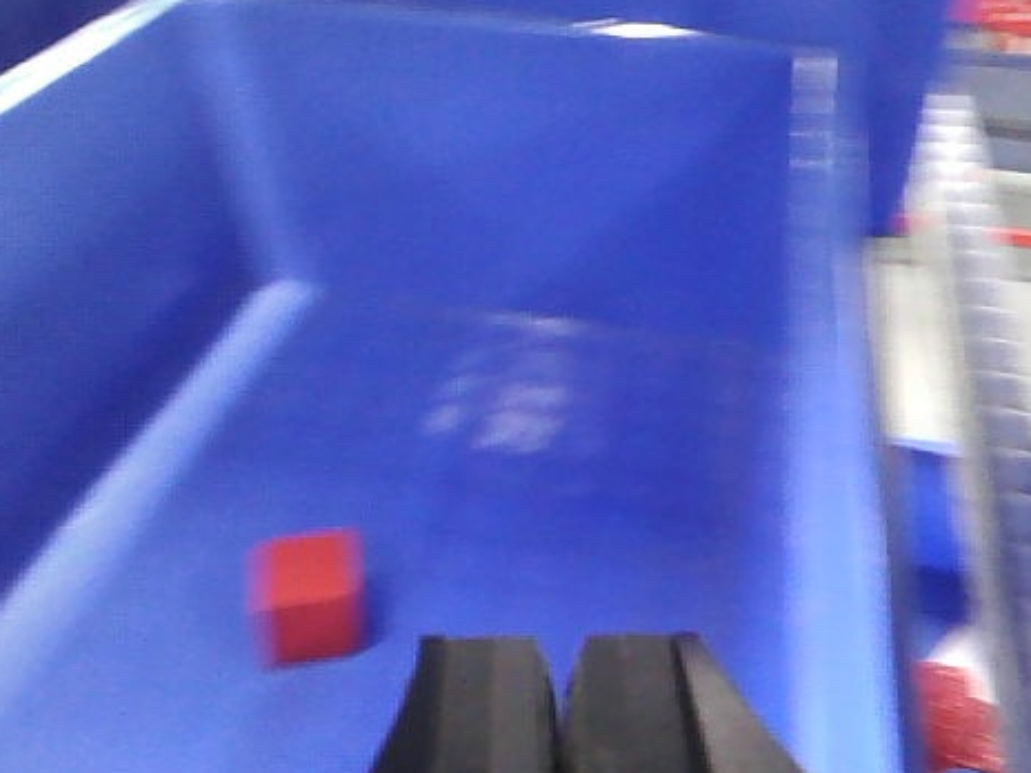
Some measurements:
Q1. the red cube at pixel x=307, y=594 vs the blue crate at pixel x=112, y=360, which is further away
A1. It's the blue crate.

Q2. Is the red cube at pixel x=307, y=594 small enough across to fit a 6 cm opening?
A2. Yes

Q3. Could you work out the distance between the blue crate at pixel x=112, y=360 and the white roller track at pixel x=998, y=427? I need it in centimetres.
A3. ~45.6 cm

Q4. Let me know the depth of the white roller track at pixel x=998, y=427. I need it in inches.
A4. I'd estimate 23.3 in.

